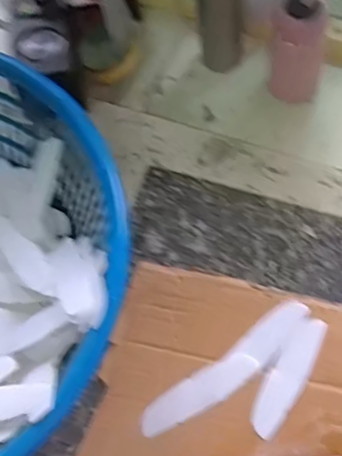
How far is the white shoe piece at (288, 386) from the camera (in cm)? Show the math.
Endpoints: (321, 320), (256, 433)
True span ≈ 14.1 cm
Span in pixels = √((321 - 256)² + (433 - 320)²) = 130 px
Focal length ≈ 550 px
Depth = focal length · true span / span in pixels = 550 · 14.1 / 130 = 59.7 cm
